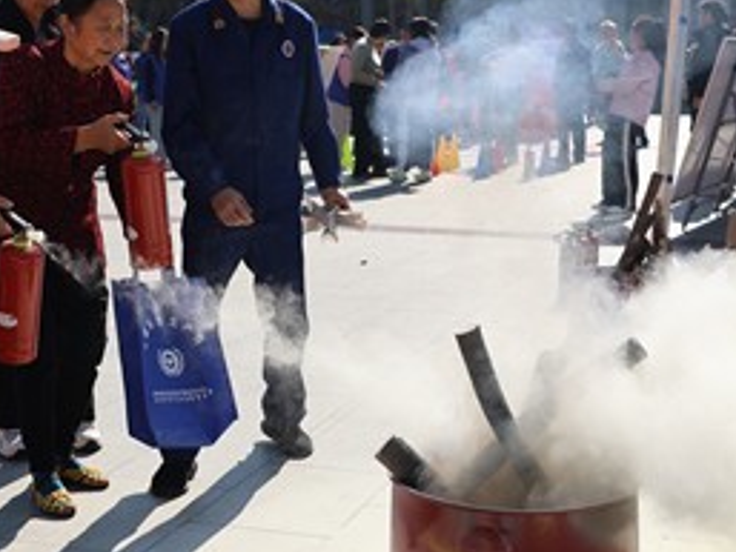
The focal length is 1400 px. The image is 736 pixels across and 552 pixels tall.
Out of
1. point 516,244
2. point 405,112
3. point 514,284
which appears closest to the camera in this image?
point 514,284

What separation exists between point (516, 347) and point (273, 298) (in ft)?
5.23

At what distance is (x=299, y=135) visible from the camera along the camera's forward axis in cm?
511

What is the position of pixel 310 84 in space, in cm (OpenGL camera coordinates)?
(-22, 72, -523)

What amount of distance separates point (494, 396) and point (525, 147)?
14.8m

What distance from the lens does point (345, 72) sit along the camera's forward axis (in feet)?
50.7

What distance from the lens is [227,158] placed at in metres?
5.05

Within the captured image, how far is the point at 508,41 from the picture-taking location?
2015 cm

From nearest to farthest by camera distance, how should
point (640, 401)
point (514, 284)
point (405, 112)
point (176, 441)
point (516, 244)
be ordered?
point (640, 401)
point (176, 441)
point (514, 284)
point (516, 244)
point (405, 112)

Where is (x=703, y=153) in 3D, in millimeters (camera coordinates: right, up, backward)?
(2542, 938, -10890)

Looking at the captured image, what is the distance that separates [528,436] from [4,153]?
205cm

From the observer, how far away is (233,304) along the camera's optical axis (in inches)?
334

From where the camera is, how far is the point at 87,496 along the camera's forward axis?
4.90 m

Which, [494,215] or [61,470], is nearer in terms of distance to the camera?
[61,470]

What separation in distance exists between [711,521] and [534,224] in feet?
26.5

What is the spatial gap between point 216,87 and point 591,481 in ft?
6.73

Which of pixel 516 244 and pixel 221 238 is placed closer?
pixel 221 238

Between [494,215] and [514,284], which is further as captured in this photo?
[494,215]

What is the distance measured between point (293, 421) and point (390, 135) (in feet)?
35.4

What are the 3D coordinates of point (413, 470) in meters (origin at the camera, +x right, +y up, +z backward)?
(0.12, -0.52, -3.77)

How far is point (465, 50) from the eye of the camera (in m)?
18.5

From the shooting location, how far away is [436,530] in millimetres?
3635

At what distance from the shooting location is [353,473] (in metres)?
5.19
